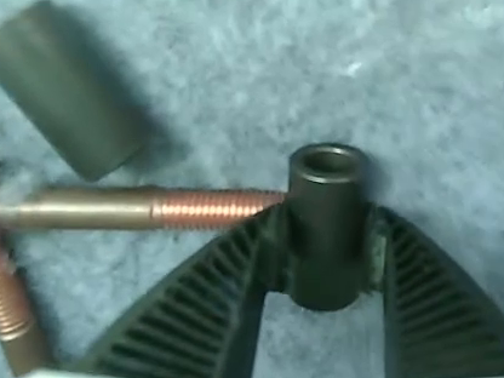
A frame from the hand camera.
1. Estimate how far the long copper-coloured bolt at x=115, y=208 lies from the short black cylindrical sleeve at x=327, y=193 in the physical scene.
0.05m
